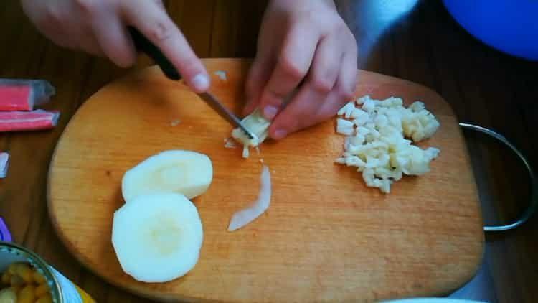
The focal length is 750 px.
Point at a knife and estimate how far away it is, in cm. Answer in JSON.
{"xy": [177, 75], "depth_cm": 56.3}
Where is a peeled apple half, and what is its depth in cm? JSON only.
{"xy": [157, 237], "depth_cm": 51.3}
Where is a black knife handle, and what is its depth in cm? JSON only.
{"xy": [153, 53], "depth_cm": 55.9}
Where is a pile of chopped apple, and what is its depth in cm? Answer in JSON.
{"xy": [386, 139], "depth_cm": 59.0}
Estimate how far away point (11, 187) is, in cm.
55.9
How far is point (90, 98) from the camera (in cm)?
59.5
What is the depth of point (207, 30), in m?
0.67
